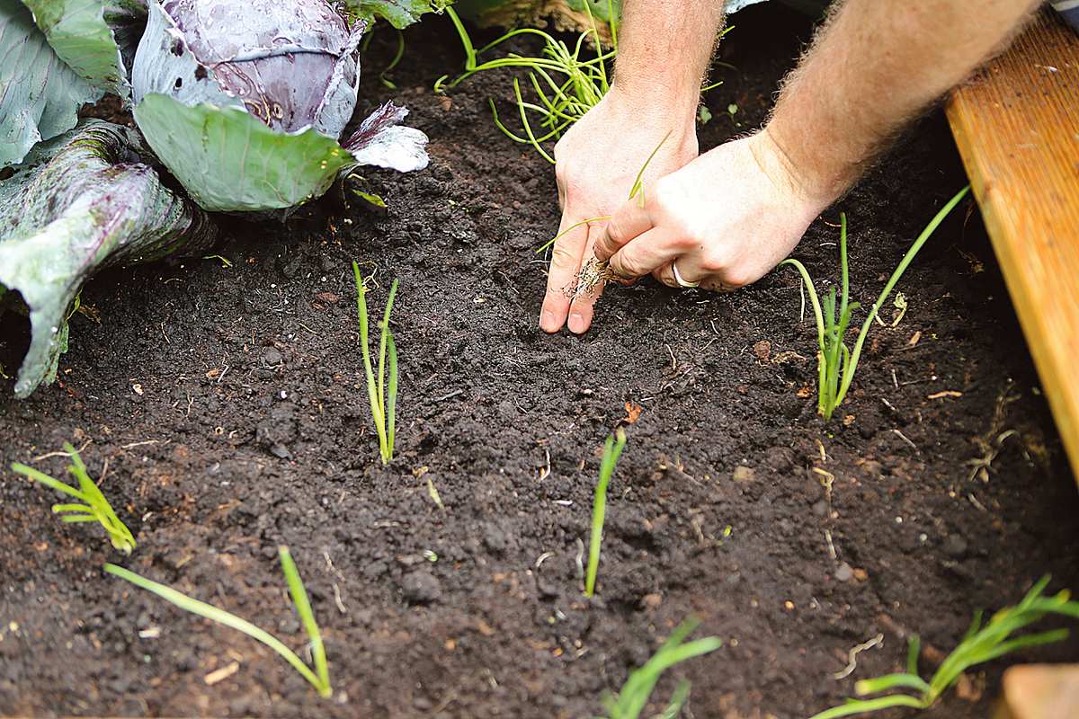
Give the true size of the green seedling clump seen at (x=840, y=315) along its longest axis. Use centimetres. 18.0cm
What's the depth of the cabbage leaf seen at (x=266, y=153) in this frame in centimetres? 93.7cm
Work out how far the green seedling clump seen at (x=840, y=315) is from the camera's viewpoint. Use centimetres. 97.1cm
